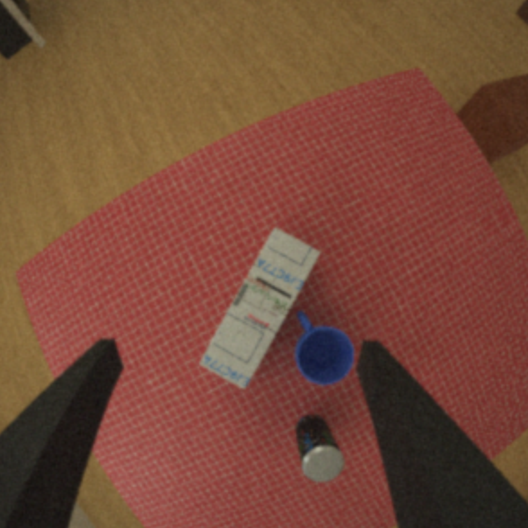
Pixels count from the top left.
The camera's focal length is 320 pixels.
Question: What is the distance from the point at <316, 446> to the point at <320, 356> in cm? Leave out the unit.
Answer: 15.7

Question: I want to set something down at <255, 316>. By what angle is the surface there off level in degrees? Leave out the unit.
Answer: 0

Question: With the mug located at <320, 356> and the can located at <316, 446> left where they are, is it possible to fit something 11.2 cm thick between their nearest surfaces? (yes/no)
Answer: No.

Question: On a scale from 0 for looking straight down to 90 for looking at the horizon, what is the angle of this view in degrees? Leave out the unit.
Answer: 8

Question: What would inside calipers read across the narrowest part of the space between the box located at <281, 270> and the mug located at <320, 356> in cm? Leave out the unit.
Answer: 1.4

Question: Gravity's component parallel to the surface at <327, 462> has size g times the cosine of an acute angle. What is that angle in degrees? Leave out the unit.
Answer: 89

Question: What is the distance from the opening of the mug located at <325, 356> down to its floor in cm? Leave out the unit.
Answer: 6.4

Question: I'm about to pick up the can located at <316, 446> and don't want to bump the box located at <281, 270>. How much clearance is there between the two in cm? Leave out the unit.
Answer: 10.5

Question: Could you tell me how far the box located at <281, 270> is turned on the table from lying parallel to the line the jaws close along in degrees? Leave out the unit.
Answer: 61

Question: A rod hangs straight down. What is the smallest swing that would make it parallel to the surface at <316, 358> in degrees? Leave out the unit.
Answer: 89

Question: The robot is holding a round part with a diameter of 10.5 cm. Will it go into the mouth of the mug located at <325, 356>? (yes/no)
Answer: No.

